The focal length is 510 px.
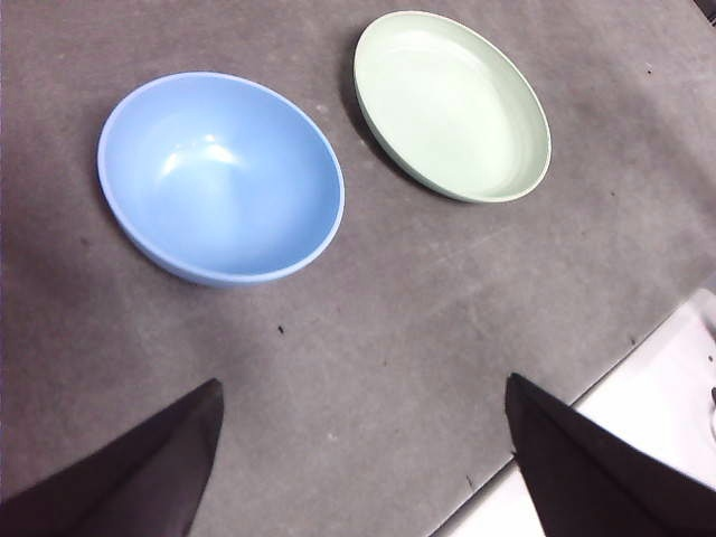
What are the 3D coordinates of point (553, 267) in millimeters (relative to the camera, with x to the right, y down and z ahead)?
(166, -1, 452)

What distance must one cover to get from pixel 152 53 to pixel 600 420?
437 mm

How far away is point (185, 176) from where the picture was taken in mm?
327

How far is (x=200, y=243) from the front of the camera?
1.036ft

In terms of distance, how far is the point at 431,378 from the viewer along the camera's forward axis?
1.165 feet

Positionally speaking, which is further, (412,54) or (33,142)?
(412,54)

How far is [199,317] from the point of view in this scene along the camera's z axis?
306 mm

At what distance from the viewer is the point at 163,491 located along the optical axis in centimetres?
9.3

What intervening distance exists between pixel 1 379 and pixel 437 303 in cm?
27.1

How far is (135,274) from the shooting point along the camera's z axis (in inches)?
11.82

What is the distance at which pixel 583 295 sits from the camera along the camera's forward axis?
45.3 centimetres

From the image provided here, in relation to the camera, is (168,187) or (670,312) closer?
(168,187)

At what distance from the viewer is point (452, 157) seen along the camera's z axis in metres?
0.45

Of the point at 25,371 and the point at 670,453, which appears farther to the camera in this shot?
the point at 670,453

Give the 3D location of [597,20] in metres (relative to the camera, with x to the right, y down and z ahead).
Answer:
(0.305, -0.328, 0.673)

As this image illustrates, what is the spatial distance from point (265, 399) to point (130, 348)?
8.1 cm

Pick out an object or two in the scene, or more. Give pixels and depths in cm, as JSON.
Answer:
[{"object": "desk", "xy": [369, 324], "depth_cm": 35.2}, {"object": "green plate", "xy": [452, 102], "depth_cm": 47.7}, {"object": "blue bowl", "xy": [220, 176], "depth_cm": 33.9}]

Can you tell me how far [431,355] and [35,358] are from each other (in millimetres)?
239
